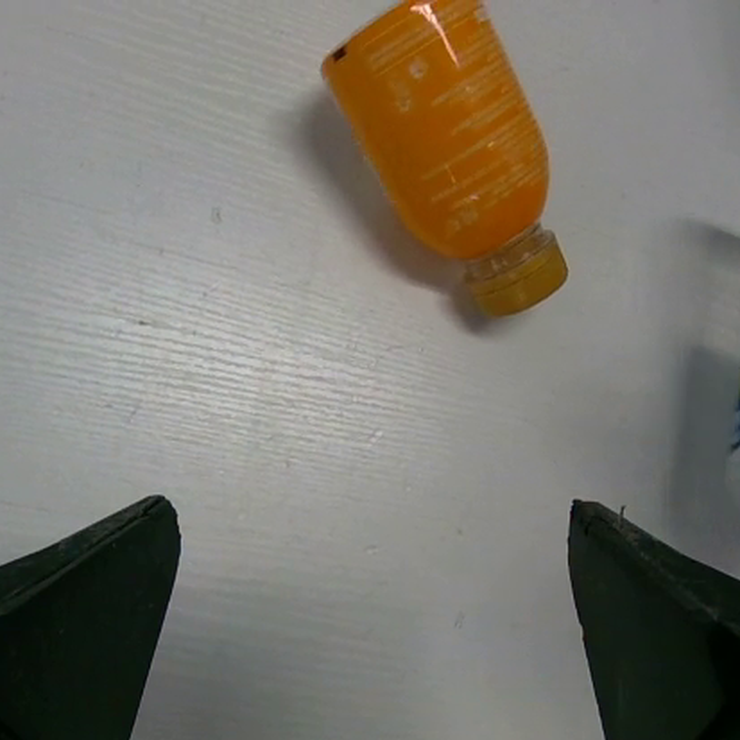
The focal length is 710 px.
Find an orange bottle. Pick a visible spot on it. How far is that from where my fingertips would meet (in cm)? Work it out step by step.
Where the fingertips would meet: at (369, 516), depth ~ 14.9 cm
Orange bottle: at (445, 135), depth ~ 24.3 cm
Ahead = object depth - fingertip depth = 24.3 - 14.9 = 9.4 cm
Right of the fingertips ~ 2.3 cm
Down from the fingertips ~ -12.1 cm
Total distance = sqrt(ahead**2 + right**2 + down**2) = sqrt(9.4**2 + 2.3**2 + (-12.1)**2) = 15.5 cm
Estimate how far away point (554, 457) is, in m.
0.32
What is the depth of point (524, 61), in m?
0.33
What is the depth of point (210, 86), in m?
0.28
